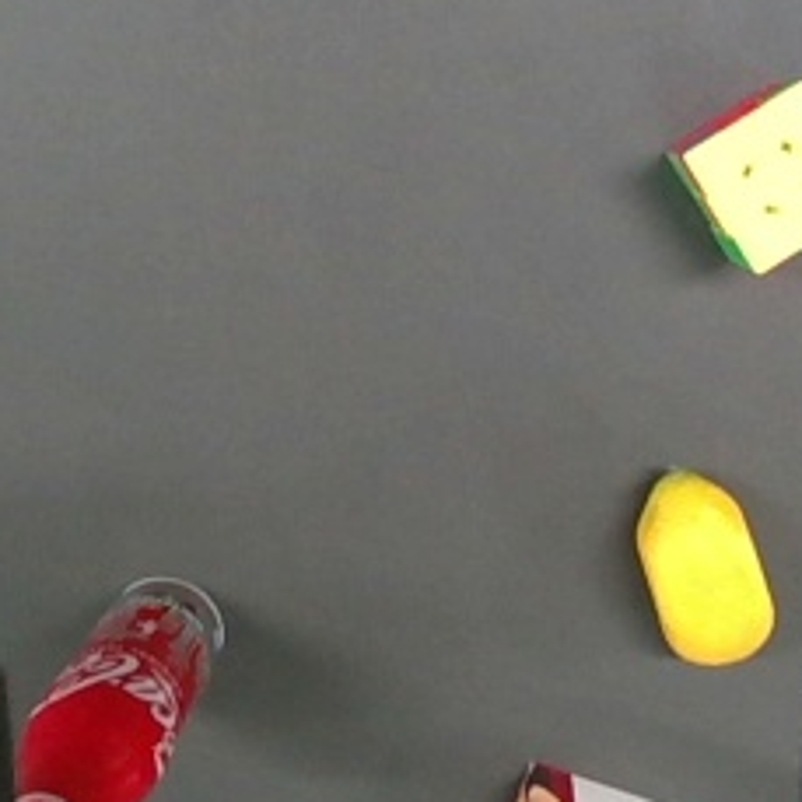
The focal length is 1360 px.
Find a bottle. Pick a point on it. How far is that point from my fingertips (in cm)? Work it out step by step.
Where the fingertips would meet: at (393, 693), depth ≈ 15.5 cm
Bottle: at (99, 733), depth ≈ 47.6 cm
Forward = object depth − fingertip depth = 47.6 − 15.5 = 32.1 cm
Right of the fingertips ≈ -12.4 cm
Down from the fingertips ≈ 12.6 cm
Straight-line distance = √(forward² + right² + down²) = √(32.1² + (-12.4)² + 12.6²) = 36.6 cm
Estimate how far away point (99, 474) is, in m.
0.588
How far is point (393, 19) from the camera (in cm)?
57.2
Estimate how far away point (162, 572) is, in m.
0.593
